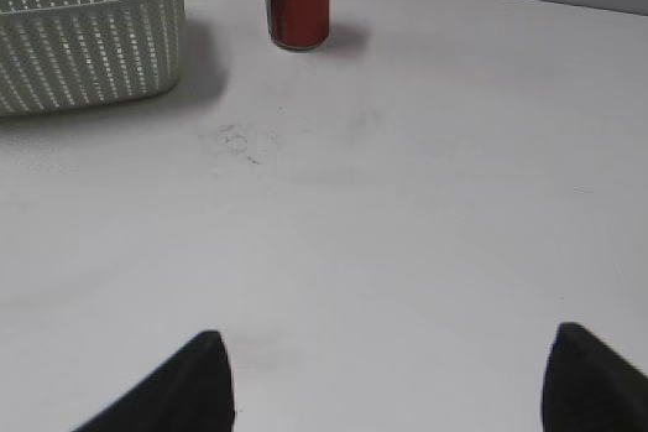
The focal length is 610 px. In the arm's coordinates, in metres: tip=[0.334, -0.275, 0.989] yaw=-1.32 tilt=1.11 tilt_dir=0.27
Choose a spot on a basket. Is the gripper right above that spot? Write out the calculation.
Basket: pixel (87, 51)
Spot straight below the gripper: below the image
Offset right in the image ≈ -0.210 m
Offset up in the image ≈ 0.322 m
Image right, in the arm's axes = (cos(yaw), sin(yaw)) = (cos(-1.32), sin(-1.32)) = (0.248, -0.969)
Image up, in the arm's axes = (-sin(yaw), cos(yaw)) = (0.969, 0.248)
Move = offset right · image right + offset up · image up = -0.210 · (0.248, -0.969) + 0.322 · (0.969, 0.248) = (0.260, 0.283) m
Goal = tip + move = (0.334, -0.275) + (0.260, 0.283) = (0.594, 0.008) m
Length of the move = √(0.260² + 0.283²) = 0.384 m
Lined up (within 0.02 m)? 0.384 ≥ 0.02, so no
